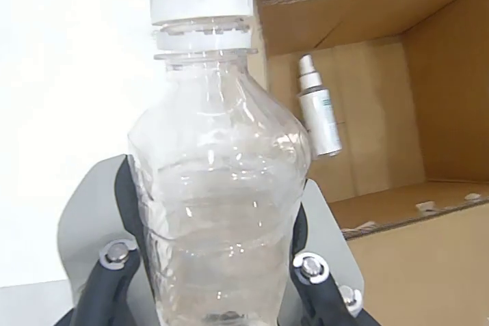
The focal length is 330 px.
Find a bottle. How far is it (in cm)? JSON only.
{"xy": [219, 156], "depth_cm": 9.2}
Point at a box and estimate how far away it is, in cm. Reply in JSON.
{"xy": [468, 83], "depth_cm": 37.6}
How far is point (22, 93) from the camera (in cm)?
41.1
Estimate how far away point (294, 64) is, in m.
0.451
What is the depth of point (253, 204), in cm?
9.7
